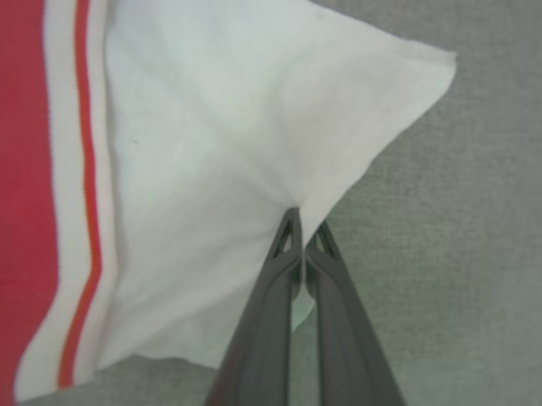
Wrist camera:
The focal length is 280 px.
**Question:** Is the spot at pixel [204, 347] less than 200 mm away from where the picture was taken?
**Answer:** Yep

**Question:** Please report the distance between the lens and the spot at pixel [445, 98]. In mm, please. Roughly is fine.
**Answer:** 111

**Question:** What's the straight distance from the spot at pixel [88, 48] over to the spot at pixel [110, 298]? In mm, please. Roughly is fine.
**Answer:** 76

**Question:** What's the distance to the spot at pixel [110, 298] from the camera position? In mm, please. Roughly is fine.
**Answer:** 91

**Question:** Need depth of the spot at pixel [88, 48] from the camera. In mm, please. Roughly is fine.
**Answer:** 85

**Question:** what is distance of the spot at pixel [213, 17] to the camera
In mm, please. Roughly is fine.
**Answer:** 93

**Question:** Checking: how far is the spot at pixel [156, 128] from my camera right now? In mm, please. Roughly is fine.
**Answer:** 90

